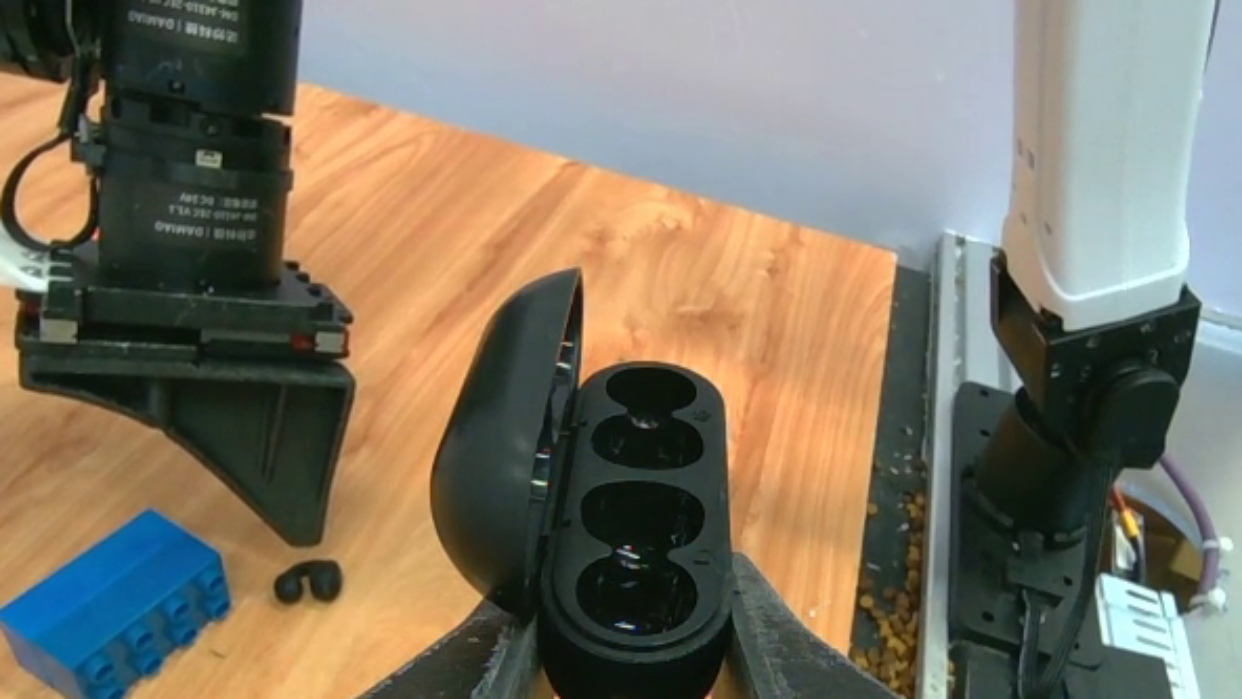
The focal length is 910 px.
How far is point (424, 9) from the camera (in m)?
0.71
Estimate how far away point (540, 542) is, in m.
0.11
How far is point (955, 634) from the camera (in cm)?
41.8
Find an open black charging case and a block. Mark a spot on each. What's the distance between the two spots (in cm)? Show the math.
Open black charging case: pixel (640, 517), depth: about 11.9 cm
Block: pixel (114, 609), depth: about 31.8 cm
Difference across the image: about 19.2 cm
Depth difference = 31.8 - 11.9 = 19.9 cm
Straight-line distance = sqrt(difference across the image^2 + depth difference^2) = sqrt(19.2^2 + 19.9^2) = 27.7 cm
